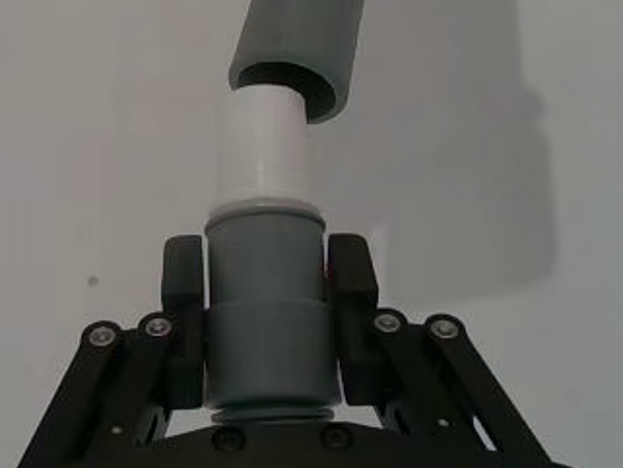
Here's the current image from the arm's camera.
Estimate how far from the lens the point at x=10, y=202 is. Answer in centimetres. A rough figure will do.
Approximately 34 cm
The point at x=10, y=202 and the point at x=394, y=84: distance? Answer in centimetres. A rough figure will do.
Approximately 18 cm
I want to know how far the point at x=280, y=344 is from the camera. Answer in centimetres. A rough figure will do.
Approximately 14 cm
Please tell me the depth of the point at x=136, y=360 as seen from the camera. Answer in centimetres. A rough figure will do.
Approximately 14 cm
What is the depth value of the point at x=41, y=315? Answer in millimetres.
Approximately 329 mm
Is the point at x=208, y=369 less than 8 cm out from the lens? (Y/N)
N
